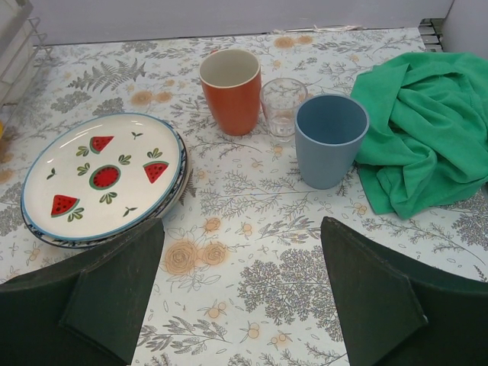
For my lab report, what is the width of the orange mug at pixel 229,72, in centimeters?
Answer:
roughly 7.3 cm
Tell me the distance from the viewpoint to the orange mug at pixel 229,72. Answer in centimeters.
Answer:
roughly 42.4 cm
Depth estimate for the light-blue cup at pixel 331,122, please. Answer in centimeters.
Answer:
roughly 36.2 cm
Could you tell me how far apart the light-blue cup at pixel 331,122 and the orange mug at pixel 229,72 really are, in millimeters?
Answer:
roughly 164 mm
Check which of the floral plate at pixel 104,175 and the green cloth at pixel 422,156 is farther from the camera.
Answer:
the floral plate
